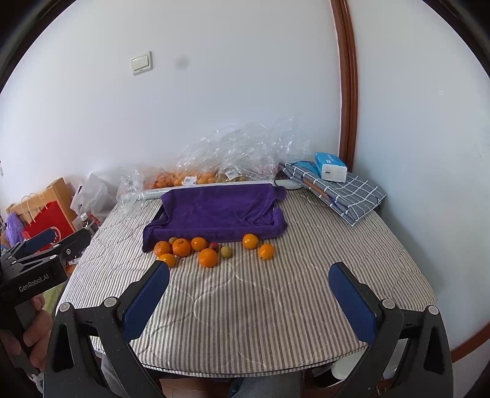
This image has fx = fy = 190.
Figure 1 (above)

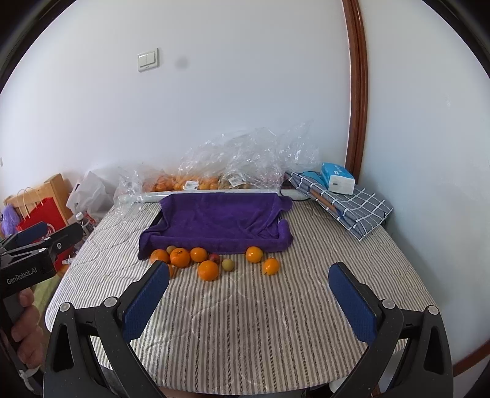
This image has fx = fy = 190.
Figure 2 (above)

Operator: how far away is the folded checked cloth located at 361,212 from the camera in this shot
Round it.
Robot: 0.47 m
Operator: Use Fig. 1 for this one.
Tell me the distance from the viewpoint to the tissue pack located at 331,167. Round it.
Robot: 0.55 m
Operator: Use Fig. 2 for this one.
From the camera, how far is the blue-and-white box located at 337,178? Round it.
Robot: 0.53 m
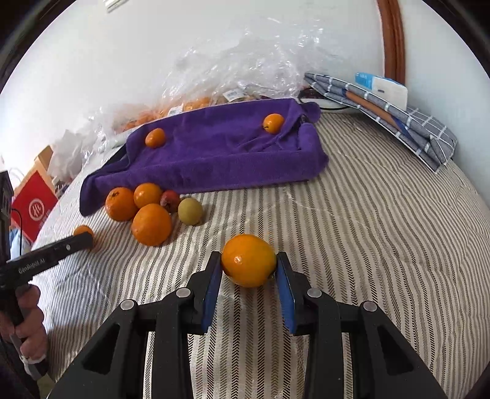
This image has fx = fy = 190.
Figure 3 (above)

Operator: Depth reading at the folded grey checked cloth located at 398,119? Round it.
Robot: 0.19 m
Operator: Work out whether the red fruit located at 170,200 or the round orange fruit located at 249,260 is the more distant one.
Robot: The red fruit
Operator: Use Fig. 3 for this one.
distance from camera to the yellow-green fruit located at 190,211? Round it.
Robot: 0.16 m
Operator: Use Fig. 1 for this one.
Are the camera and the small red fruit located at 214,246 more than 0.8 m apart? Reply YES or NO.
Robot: NO
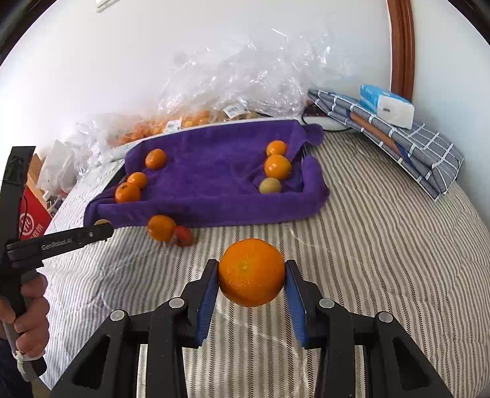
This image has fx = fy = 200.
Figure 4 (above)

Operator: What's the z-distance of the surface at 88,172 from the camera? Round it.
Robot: 0.37 m
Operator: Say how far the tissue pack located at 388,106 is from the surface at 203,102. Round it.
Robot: 0.42 m
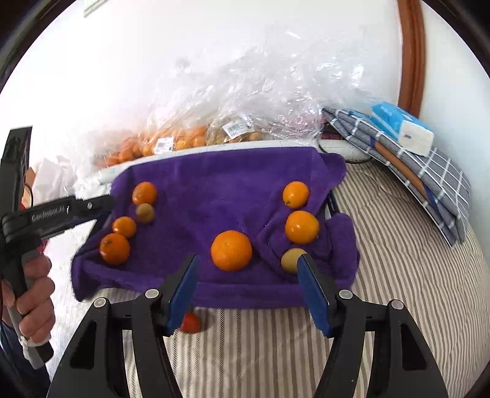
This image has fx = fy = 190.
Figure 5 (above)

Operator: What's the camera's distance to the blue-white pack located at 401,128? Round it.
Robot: 0.22 m
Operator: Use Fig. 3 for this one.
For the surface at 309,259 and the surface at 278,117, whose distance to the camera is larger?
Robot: The surface at 278,117
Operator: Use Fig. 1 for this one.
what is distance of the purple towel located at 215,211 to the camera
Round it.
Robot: 0.52 m
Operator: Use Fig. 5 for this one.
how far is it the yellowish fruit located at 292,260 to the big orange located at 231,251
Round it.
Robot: 0.06 m
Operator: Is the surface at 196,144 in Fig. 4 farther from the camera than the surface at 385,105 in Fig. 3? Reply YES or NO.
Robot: YES
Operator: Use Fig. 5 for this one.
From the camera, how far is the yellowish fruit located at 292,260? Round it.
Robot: 0.16 m
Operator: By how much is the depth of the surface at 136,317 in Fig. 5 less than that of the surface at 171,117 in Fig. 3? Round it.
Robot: 0.29 m
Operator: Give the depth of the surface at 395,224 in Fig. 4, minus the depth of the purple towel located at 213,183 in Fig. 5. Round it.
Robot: -0.09 m
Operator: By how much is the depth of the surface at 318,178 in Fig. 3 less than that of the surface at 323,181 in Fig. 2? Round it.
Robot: 0.43 m
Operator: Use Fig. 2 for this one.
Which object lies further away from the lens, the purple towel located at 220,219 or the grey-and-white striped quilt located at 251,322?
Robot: The purple towel
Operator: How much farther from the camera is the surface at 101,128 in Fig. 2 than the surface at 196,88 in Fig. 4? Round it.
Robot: 0.12 m
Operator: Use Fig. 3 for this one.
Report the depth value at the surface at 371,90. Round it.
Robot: 0.26 m
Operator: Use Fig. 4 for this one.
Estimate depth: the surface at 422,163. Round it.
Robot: 0.21 m
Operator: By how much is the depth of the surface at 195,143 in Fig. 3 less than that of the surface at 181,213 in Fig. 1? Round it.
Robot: 0.25 m
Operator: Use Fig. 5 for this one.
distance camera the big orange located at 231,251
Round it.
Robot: 0.17 m
